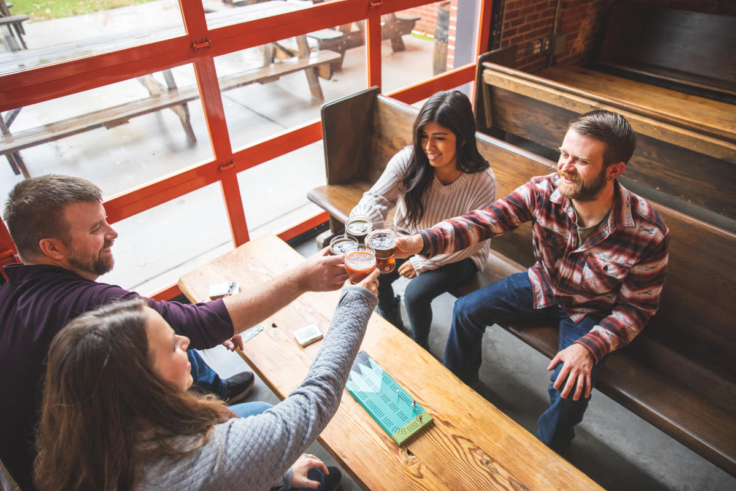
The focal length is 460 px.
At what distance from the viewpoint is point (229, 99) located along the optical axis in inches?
162

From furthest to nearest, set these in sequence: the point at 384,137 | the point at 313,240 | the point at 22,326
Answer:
the point at 313,240 > the point at 384,137 > the point at 22,326

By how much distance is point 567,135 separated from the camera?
183 cm

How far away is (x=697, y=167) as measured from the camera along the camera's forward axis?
2.92 metres

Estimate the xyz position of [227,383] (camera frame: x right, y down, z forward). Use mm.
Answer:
(-738, 728, 2426)

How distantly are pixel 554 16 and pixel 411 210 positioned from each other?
308 centimetres

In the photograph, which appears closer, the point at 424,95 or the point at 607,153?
the point at 607,153

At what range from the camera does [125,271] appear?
330 centimetres

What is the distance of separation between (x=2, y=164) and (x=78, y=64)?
0.91 meters

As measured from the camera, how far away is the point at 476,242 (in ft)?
6.96

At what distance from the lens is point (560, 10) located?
429 cm

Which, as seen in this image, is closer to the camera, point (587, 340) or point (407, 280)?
point (587, 340)

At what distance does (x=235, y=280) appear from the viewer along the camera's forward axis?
2252mm

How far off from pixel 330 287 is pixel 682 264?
1489 millimetres

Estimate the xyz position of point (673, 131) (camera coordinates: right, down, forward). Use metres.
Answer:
(1.88, -0.70, 2.83)

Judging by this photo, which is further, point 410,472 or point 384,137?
point 384,137

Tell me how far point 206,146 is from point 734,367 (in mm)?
3491

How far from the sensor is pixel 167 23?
2428mm

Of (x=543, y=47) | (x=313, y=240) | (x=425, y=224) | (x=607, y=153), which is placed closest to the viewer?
(x=607, y=153)

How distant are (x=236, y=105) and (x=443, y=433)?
12.0 ft

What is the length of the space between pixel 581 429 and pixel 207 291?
1.96 meters

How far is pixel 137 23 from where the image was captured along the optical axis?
7.85 feet

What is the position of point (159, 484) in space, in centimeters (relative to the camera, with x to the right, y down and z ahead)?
(-45, 51, 99)
